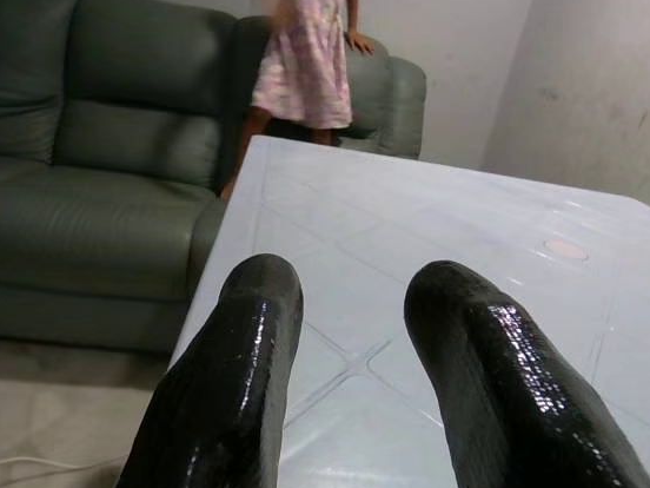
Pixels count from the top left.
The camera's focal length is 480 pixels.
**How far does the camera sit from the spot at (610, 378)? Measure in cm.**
31.9 cm

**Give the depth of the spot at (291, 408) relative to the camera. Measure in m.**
0.233 m

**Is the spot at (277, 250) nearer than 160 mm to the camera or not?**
no

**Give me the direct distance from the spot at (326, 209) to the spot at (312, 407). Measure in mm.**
326 mm

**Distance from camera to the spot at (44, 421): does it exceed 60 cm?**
yes

